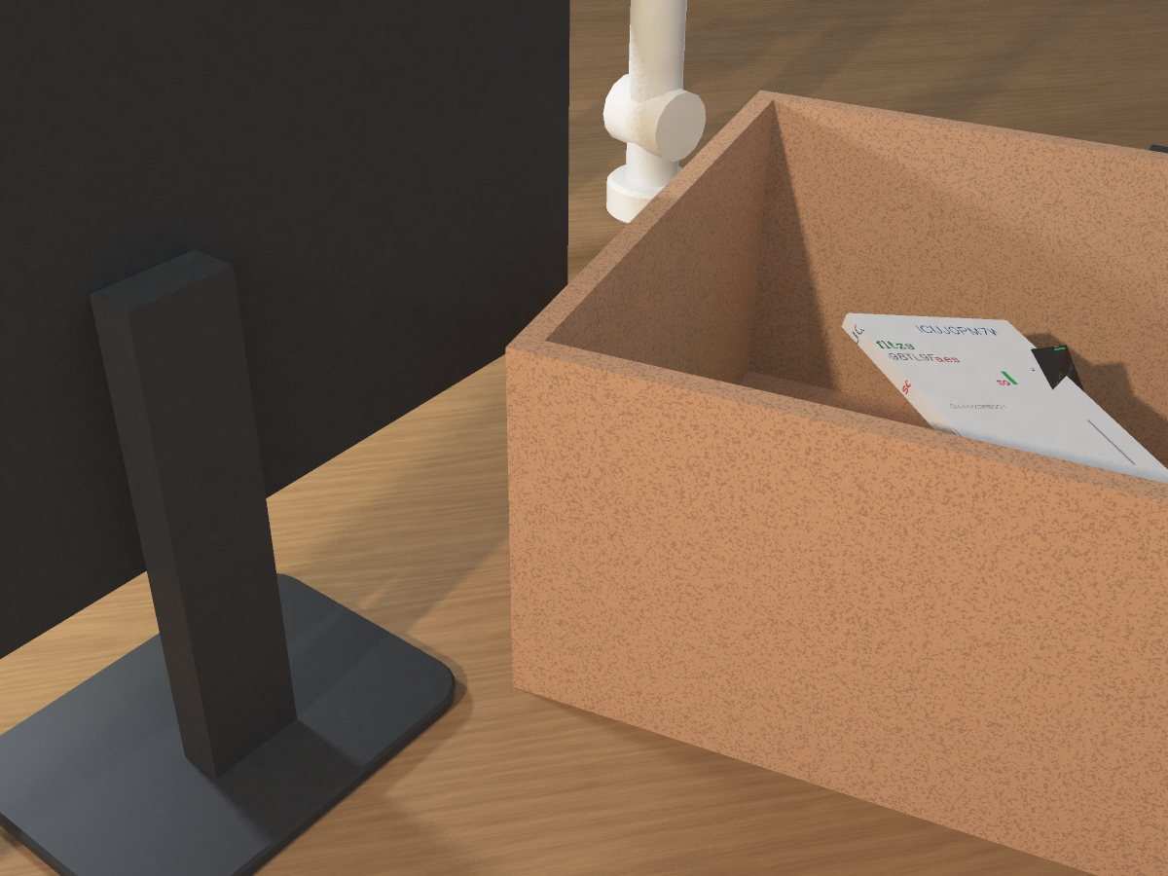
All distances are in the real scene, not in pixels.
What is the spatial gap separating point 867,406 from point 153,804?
582 millimetres

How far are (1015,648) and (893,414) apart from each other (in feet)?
1.35

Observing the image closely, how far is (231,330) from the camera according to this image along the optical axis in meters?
0.61

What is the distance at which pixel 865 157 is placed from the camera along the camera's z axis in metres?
0.94

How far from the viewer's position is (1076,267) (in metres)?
0.92

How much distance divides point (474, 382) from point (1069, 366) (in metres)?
0.44

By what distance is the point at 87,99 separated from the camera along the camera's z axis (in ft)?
1.77

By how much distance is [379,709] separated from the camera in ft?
2.46

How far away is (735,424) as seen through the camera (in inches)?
24.70

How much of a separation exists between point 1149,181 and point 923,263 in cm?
15.7

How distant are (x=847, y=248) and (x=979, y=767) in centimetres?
43.0

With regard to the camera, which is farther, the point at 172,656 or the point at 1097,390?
the point at 1097,390

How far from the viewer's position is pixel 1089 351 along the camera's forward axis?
0.95m

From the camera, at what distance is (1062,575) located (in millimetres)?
598

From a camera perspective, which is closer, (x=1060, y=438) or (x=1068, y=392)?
(x=1060, y=438)

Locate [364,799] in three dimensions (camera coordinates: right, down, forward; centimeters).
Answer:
(-11.3, 18.6, 71.0)

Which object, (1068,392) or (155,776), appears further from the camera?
(1068,392)

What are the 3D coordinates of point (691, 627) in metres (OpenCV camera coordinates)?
(0.055, 0.096, 0.701)

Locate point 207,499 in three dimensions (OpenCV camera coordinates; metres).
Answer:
(-0.172, 0.028, 0.632)

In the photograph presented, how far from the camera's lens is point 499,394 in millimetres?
1042

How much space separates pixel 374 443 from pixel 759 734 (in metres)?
0.39

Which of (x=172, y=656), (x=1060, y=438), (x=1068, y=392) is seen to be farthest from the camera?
(x=1068, y=392)

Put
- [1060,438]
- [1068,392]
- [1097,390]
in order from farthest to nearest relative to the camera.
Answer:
[1097,390], [1068,392], [1060,438]
